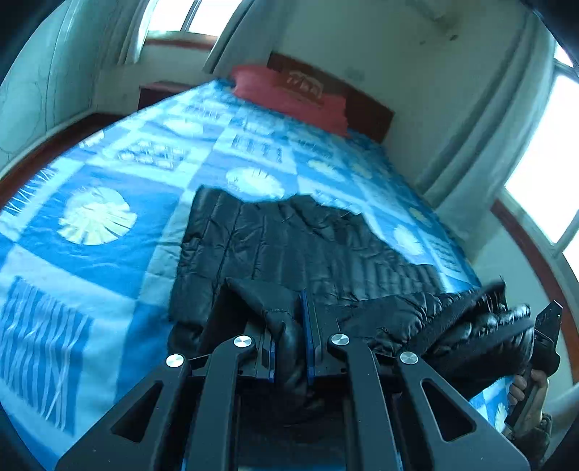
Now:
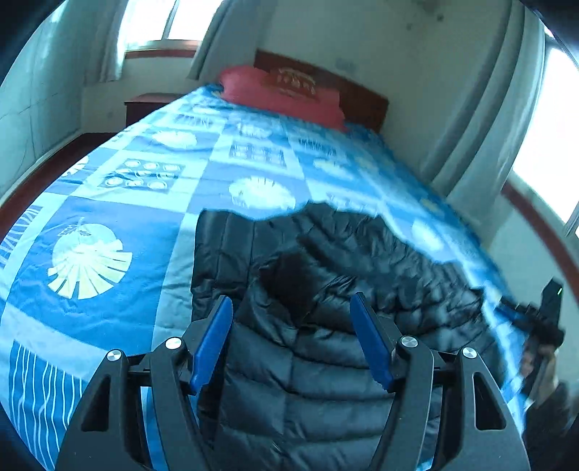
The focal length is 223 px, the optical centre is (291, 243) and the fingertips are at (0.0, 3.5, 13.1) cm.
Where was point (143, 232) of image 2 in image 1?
[147, 199]
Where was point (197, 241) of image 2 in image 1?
[191, 209]
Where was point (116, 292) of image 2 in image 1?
[119, 243]
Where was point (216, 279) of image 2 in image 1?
[202, 239]
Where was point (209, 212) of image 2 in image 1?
[205, 188]
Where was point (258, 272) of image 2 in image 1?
[237, 240]
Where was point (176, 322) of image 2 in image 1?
[165, 271]
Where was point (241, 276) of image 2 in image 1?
[223, 241]
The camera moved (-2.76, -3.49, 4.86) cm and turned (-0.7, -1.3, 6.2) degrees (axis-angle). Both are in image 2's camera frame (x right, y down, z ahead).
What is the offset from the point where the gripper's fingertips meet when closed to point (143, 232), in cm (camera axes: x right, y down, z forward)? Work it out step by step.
In image 1: (147, 199)
Lens distortion: too large to triangulate
Depth ~ 26.6 cm
Right of the camera ~ -21.2 cm
Down from the camera ~ -1.7 cm
Offset = (right, down, depth) - fingertips = (-21.2, -1.7, 26.6) - (0.0, 3.5, 13.1) = (-21.2, -5.2, 13.5) cm
Is that point where the fingertips would close? no
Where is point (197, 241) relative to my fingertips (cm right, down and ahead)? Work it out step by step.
In image 1: (191, 209)
Lens distortion: too large to triangulate
Depth ~ 23.7 cm
Right of the camera ~ -10.8 cm
Down from the camera ~ -0.3 cm
Offset = (right, down, depth) - fingertips = (-10.8, -0.3, 23.7) - (0.0, 3.5, 13.1) = (-10.8, -3.8, 10.6) cm
Is that point where the fingertips would close? no
